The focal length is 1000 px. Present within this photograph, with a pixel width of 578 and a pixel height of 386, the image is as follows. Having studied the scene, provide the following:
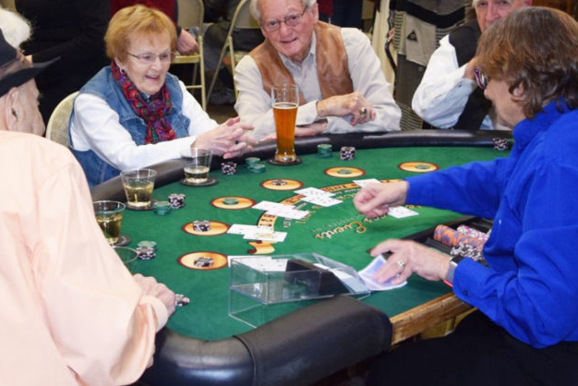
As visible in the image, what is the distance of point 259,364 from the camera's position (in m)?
1.71

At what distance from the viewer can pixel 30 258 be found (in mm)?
1644

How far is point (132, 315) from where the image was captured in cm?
166

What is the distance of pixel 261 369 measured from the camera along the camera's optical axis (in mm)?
1710

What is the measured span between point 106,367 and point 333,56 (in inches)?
84.1

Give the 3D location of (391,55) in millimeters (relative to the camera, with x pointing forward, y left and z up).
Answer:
(5520, -575, 765)

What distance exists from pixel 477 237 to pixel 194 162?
841 mm

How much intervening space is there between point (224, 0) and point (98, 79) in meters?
3.93

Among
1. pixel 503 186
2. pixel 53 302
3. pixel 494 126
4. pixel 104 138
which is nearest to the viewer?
pixel 53 302

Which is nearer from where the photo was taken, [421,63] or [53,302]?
[53,302]

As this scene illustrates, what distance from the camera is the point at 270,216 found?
96.4 inches

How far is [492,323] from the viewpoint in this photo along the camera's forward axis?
222cm

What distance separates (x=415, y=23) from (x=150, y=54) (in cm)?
227

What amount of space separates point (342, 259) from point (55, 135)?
1305mm

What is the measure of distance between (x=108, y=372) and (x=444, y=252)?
35.5 inches

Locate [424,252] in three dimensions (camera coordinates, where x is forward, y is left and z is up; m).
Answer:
(2.04, -0.28, -0.12)

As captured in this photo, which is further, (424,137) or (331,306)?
(424,137)

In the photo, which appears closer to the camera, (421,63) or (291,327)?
(291,327)

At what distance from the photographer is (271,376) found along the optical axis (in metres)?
1.72

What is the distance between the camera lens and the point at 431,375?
2.07m

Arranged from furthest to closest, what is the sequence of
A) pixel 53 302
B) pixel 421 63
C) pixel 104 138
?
pixel 421 63, pixel 104 138, pixel 53 302

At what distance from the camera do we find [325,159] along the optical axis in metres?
3.04

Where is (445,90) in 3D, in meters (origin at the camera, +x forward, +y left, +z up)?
(3.57, -0.56, 0.37)
